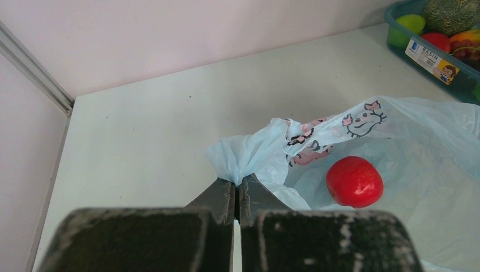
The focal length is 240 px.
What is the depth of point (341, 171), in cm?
36.0
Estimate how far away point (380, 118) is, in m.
0.306
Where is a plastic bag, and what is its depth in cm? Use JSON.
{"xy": [414, 134], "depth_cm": 31.6}
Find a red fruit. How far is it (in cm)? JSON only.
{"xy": [354, 178], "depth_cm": 34.7}
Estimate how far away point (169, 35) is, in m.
0.596
